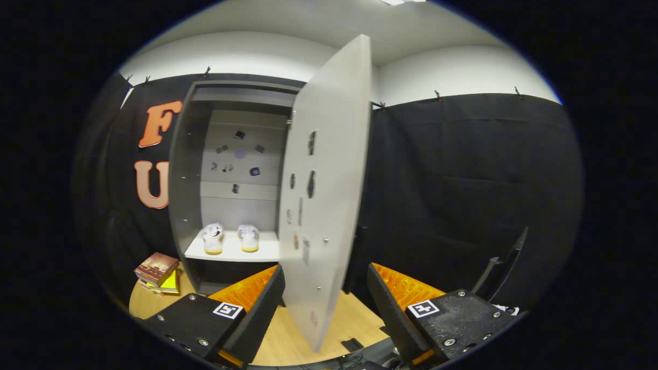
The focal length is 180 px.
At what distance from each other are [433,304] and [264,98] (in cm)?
56.5

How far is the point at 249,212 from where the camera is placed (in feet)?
2.391

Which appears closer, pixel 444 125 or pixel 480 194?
pixel 480 194

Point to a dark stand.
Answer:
(502, 263)

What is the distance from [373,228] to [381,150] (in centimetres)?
60.6

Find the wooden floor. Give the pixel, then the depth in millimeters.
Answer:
(350, 322), 478 millimeters

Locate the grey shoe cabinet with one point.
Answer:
[188, 171]

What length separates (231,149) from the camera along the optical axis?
2.226 ft

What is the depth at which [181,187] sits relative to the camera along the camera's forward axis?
1.364 feet

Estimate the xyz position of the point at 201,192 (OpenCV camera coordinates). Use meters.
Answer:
(-0.550, 0.029, 0.626)

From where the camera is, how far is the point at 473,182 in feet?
2.039

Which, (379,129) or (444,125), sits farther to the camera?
(379,129)

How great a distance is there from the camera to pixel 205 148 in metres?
0.621

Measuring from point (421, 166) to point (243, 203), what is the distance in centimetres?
93.4

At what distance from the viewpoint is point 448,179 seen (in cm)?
74.2

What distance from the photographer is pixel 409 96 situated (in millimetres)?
1154

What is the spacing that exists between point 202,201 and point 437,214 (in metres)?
1.121

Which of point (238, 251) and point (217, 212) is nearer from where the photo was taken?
point (238, 251)

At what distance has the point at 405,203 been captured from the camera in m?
0.957

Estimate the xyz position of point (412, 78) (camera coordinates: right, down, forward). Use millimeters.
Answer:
(709, -1063, 1118)
